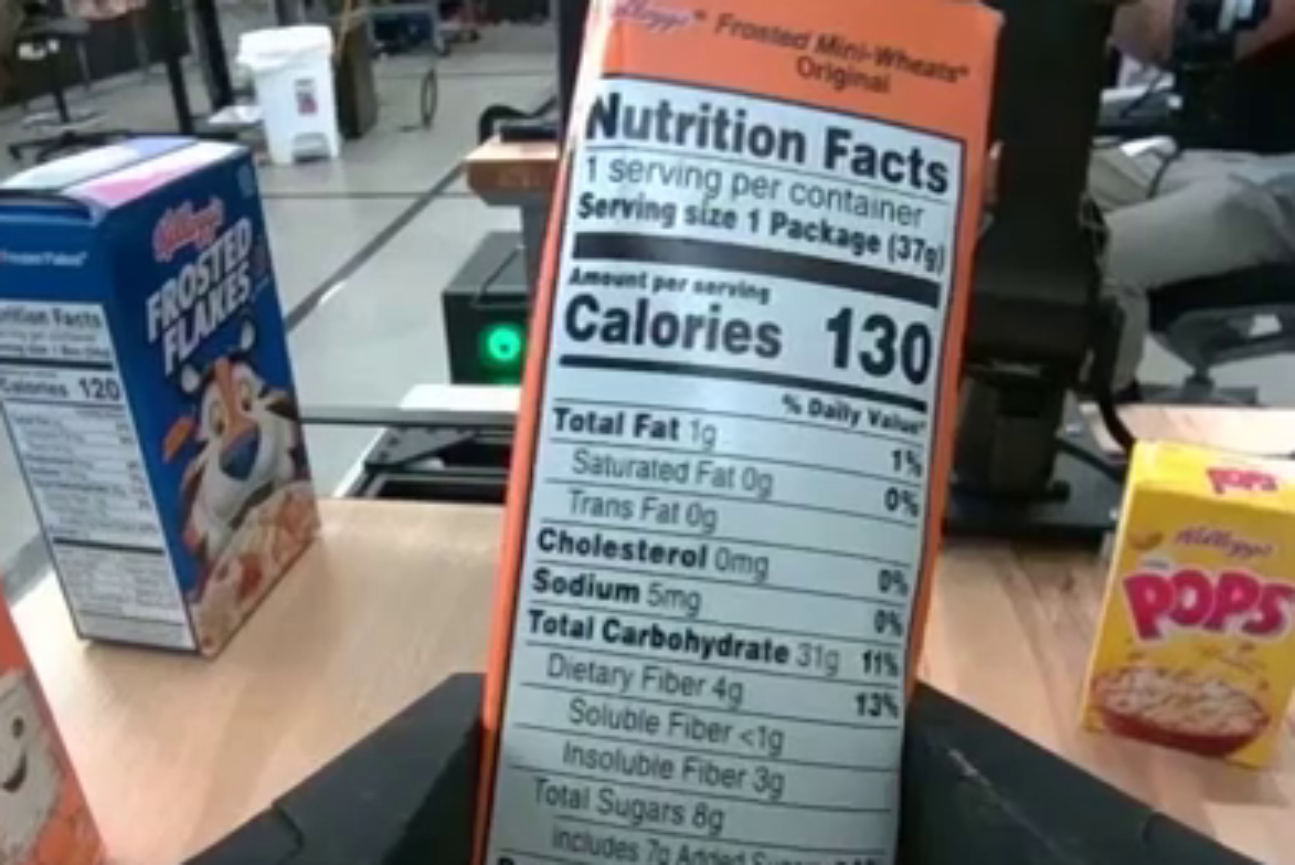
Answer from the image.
Q1. I'd like to know the width of the blue cereal box at (110, 250).
A1. 7.7 centimeters.

